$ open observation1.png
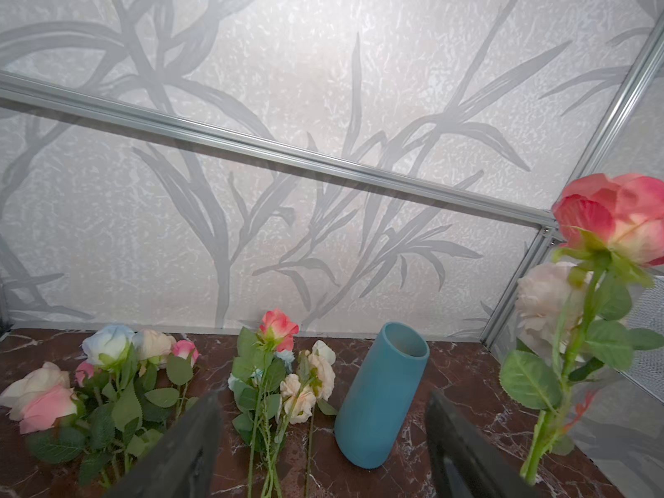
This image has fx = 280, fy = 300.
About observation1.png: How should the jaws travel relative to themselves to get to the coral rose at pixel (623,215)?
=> right 21.3 cm; up 2.0 cm; forward 11.9 cm
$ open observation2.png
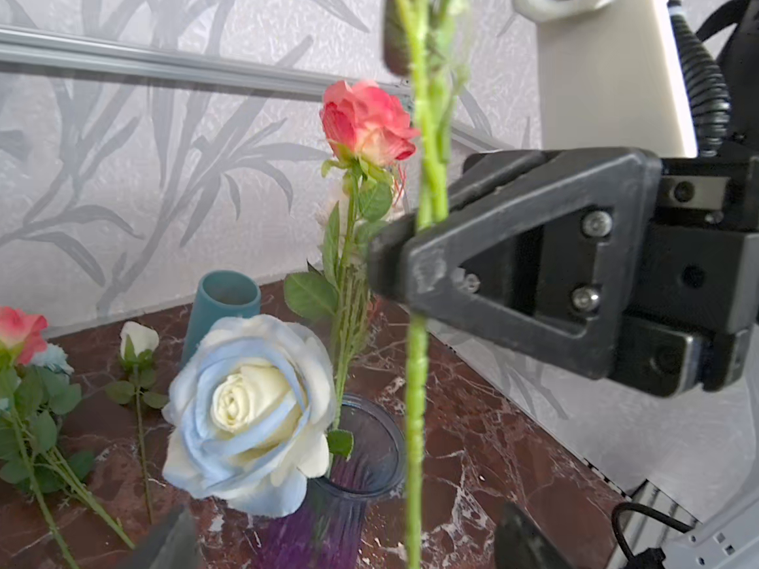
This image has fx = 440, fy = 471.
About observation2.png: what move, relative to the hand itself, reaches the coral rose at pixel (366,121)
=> right 2.0 cm; up 3.8 cm; forward 27.6 cm
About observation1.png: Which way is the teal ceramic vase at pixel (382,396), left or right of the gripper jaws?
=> right
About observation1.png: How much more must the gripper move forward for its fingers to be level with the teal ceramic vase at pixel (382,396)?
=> 20.5 cm
